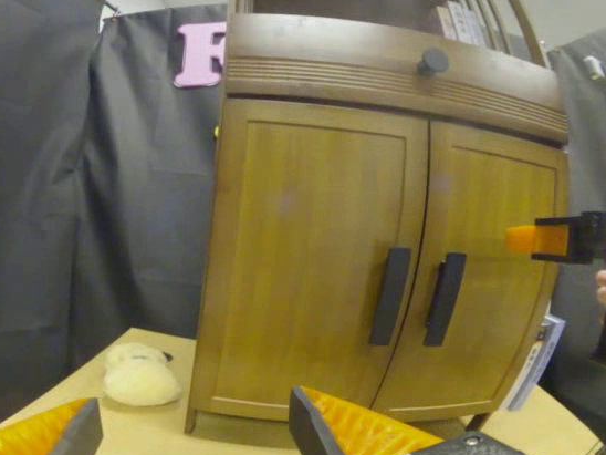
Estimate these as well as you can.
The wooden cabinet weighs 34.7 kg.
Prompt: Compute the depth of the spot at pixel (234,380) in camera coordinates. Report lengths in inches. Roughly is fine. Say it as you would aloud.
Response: seventeen inches

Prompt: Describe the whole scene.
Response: A wooden cabinet with a drawer above two closed doors stands on a light tabletop in front of dark fabric. A pale, fluffy toy sits to its left, a pink letter F hangs behind it, and some books are visible on the right. Orange gripper fingers appear along the bottom edge and at the right.

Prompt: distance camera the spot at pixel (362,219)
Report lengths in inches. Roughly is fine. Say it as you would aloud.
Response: seventeen inches

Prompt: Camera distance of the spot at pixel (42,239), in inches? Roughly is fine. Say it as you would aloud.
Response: thirty-three inches

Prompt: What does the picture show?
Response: A brown wooden cabinet with two closed doors stands on a light surface, with orange-tipped grippers in view and a pale plush toy to the left.

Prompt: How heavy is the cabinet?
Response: 34.7 kg

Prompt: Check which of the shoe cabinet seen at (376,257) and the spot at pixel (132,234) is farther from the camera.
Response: the spot at pixel (132,234)

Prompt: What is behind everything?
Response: Dark, curtain-like fabric

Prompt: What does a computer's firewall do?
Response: Filters network traffic

